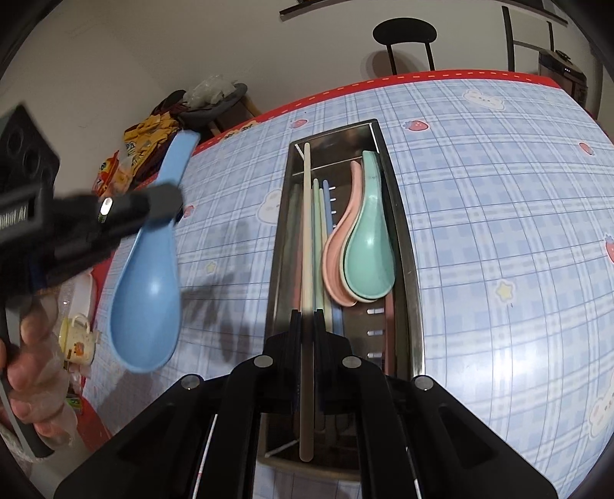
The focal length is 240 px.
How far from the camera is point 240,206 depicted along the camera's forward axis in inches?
11.27

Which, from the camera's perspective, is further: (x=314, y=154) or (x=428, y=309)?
(x=314, y=154)

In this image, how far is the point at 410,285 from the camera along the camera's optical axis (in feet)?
0.40

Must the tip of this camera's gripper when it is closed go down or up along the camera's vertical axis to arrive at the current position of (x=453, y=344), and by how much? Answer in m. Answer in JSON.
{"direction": "down", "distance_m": 0.023}

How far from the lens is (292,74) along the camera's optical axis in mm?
870

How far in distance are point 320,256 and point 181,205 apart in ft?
0.39

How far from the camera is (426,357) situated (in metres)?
0.13

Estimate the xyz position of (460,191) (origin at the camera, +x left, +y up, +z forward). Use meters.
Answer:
(-0.138, 0.057, 0.172)

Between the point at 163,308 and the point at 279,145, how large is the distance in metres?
0.29

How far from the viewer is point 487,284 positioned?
5.23 inches

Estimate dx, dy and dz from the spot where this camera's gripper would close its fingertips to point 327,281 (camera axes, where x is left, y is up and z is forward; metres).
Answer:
(-0.014, 0.019, 0.031)

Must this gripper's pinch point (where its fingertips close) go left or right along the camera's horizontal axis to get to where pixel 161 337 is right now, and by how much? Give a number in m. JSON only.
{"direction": "left", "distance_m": 0.063}

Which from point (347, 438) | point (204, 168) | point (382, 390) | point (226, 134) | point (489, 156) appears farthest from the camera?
point (226, 134)

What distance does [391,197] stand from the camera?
0.500ft

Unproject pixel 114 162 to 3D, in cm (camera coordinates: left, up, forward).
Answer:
(68.1, 33.0, 58.8)

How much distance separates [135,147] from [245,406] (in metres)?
1.07

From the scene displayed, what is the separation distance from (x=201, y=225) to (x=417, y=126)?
1.020ft

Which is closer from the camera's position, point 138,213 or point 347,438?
point 138,213

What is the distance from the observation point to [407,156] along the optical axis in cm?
21.4

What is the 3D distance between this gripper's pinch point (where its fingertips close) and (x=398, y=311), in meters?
0.07

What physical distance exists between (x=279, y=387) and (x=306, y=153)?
0.19 metres

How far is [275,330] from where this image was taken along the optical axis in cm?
14.6

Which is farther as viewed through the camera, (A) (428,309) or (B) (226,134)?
(B) (226,134)

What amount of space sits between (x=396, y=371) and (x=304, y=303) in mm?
77

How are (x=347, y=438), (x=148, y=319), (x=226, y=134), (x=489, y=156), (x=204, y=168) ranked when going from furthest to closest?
(x=226, y=134) → (x=204, y=168) → (x=489, y=156) → (x=347, y=438) → (x=148, y=319)

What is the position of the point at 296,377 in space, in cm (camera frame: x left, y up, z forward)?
(0.3, -4.2, 7.5)

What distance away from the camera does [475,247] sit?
148 mm
